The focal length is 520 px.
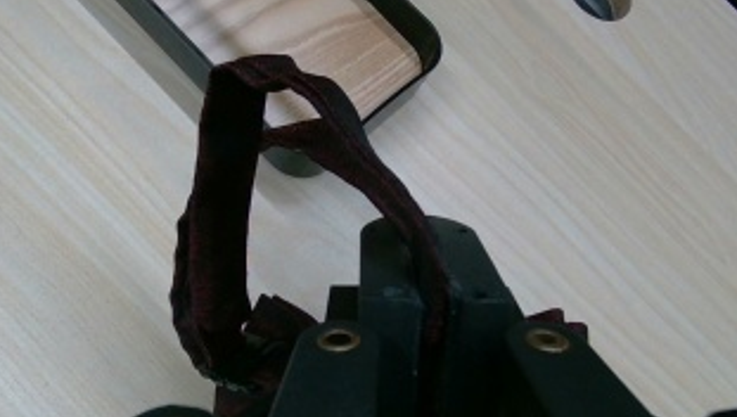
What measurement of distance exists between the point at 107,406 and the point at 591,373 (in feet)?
0.619

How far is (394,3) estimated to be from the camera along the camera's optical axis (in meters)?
0.257

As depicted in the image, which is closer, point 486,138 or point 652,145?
point 486,138

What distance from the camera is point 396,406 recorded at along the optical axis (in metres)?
0.080

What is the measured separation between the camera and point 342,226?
23.9 centimetres

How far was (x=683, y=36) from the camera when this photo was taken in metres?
0.340

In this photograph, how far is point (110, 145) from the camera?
0.224m

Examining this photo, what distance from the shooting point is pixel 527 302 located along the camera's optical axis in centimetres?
25.2

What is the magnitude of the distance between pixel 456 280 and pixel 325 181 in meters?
0.166

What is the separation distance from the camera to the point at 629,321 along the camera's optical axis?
0.264m

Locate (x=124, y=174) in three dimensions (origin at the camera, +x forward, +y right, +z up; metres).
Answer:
(0.221, -0.105, 0.015)

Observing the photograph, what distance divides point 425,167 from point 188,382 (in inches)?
5.78

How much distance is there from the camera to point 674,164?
0.304 meters

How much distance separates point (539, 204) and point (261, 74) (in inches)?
8.18

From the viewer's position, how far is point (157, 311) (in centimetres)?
20.7

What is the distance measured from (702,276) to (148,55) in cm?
31.2

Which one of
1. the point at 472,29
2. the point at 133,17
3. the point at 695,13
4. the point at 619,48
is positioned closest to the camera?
the point at 133,17

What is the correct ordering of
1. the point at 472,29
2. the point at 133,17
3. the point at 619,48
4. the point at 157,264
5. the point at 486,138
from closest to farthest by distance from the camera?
the point at 157,264 < the point at 133,17 < the point at 486,138 < the point at 472,29 < the point at 619,48

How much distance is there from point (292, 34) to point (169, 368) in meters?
0.162

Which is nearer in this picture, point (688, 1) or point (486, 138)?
point (486, 138)

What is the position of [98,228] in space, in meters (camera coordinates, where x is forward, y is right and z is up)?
(0.212, -0.111, -0.008)

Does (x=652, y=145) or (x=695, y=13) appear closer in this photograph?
(x=652, y=145)

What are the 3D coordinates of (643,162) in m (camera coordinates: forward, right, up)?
(0.298, 0.159, 0.027)
